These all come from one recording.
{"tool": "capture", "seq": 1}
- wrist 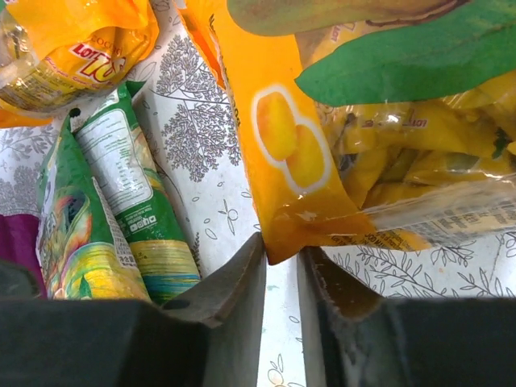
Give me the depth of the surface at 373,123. around 90 mm
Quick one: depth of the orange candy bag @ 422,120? around 85 mm
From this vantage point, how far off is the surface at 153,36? around 214 mm
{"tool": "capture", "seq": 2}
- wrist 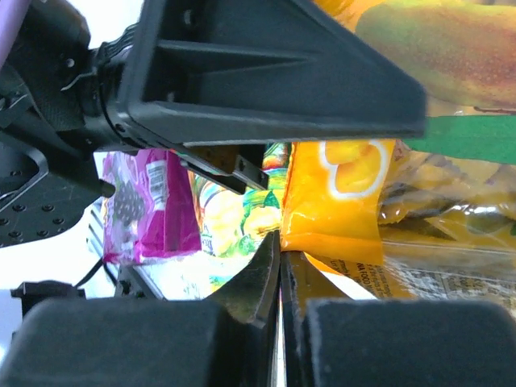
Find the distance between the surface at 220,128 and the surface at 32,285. around 378 mm
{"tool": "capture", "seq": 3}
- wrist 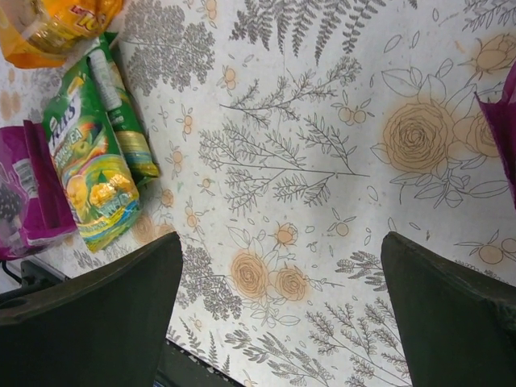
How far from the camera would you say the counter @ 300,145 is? around 248 mm
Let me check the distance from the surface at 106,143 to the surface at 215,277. around 155 mm
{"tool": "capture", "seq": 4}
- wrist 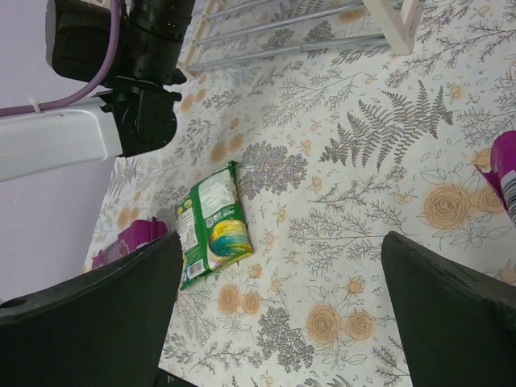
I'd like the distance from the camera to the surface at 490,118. around 309 mm
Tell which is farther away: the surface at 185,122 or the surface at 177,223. the surface at 185,122
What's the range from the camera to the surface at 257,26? around 616 mm
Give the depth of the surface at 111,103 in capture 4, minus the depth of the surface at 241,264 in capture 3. 70 mm
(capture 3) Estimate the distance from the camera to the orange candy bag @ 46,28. around 346 mm
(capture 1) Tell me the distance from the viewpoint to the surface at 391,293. around 152 mm
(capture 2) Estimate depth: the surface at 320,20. around 100 mm
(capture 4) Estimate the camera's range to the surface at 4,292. around 712 mm
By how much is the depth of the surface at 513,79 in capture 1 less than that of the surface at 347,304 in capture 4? 274 mm
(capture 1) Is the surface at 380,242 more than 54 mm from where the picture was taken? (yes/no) yes
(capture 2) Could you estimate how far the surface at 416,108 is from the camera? around 85 mm
